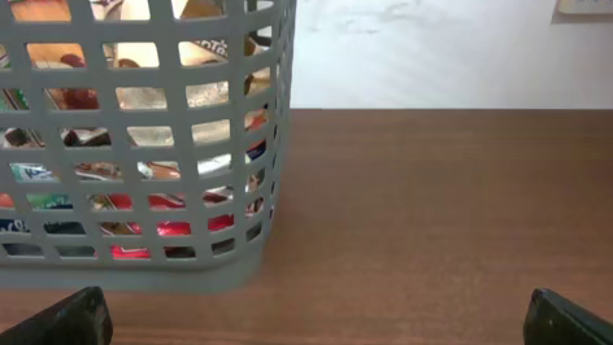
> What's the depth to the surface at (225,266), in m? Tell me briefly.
Close to 0.308 m.
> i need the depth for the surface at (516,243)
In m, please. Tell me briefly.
Roughly 0.365 m.
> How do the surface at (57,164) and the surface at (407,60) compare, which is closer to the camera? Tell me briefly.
Pretty sure it's the surface at (57,164).
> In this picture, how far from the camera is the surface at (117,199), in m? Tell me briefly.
Somewhere near 0.261 m.
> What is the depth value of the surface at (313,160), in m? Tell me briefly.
Looks like 0.492 m.
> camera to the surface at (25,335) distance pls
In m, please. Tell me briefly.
Close to 0.073 m.
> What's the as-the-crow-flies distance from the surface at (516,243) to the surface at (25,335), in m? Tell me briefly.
I get 0.374 m.
